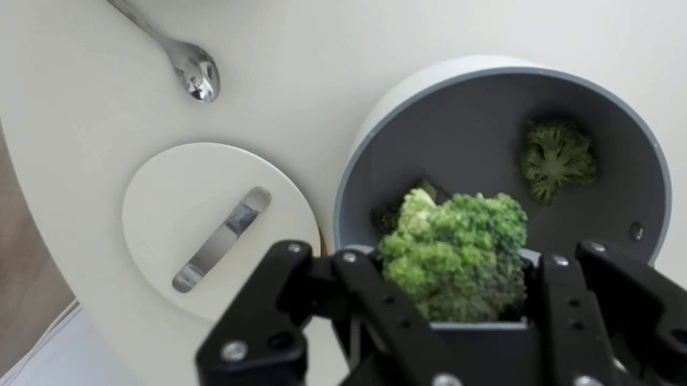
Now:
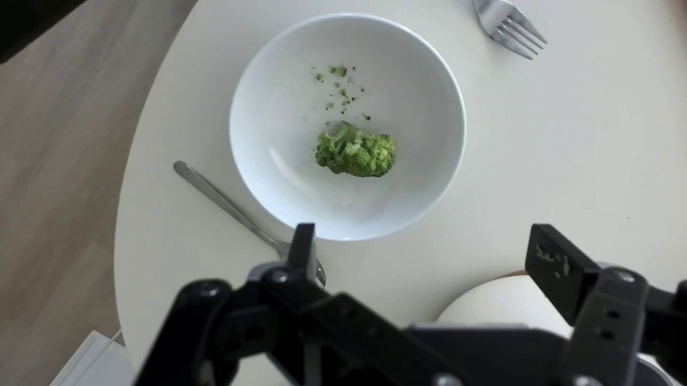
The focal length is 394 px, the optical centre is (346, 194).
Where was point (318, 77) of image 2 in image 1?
out of view
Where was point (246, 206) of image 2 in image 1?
out of view
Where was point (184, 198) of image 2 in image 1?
out of view
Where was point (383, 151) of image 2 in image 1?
out of view
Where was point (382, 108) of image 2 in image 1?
out of view
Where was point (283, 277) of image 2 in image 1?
on the gripper
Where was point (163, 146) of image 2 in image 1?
out of view
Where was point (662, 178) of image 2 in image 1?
out of view
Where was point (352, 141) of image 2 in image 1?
out of view
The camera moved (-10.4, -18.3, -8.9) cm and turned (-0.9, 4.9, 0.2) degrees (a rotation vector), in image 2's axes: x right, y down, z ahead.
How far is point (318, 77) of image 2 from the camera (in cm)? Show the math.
In image 1: out of view, so can't triangulate
Estimated depth ~ 33.1 cm
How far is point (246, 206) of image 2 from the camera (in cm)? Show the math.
In image 1: out of view, so can't triangulate
Estimated depth ~ 38.8 cm
